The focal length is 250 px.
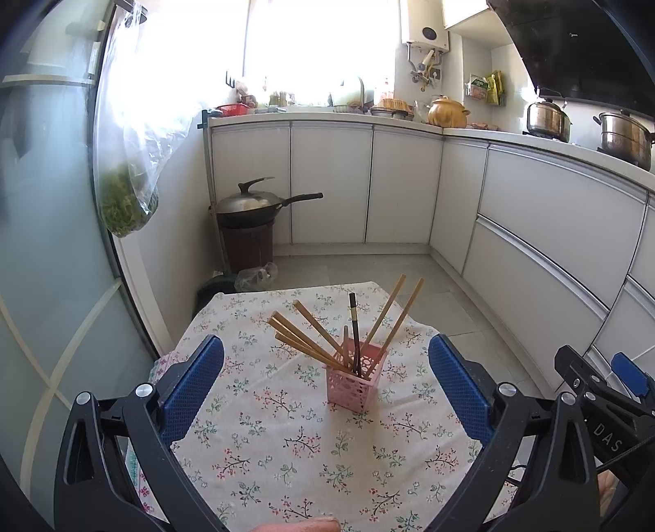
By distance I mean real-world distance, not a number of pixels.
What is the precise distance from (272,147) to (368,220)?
628 millimetres

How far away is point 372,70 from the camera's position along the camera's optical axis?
1.377m

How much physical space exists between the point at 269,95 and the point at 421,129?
104.9 centimetres

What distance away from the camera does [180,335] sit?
782 millimetres

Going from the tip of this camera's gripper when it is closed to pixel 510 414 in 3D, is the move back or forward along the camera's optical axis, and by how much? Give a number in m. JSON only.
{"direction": "back", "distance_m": 0.079}

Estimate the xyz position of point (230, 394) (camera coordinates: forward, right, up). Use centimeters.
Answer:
(37.6, -16.8, -22.3)

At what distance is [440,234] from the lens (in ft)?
4.262

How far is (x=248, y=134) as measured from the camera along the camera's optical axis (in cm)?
104.7

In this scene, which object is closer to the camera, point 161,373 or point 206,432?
point 206,432

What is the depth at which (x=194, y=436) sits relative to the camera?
0.291 m

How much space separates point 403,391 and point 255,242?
850 millimetres

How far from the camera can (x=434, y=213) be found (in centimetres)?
134.1

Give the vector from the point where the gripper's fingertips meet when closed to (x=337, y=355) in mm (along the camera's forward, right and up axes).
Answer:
(227, 15, -95)

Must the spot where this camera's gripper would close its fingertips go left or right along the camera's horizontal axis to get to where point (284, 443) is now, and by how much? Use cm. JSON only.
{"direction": "left", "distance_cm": 6.4}

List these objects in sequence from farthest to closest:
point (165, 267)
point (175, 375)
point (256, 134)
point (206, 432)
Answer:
1. point (256, 134)
2. point (165, 267)
3. point (206, 432)
4. point (175, 375)

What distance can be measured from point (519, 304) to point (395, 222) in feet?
2.673

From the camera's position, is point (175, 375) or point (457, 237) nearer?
point (175, 375)

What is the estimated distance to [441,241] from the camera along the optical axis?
128.4 cm

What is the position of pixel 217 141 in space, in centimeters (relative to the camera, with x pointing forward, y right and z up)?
(103.9, -53.6, 61.5)

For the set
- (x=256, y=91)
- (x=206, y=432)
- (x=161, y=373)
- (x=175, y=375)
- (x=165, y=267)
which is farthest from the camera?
(x=256, y=91)

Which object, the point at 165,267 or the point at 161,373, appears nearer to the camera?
the point at 161,373

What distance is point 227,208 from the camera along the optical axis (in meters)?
0.938

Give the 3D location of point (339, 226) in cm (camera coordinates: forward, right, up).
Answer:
(133.9, 6.8, 22.0)

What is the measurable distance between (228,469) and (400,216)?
1.342 metres

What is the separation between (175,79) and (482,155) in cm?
123.0

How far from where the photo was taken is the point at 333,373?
334 millimetres

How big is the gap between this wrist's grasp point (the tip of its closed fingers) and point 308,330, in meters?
0.409
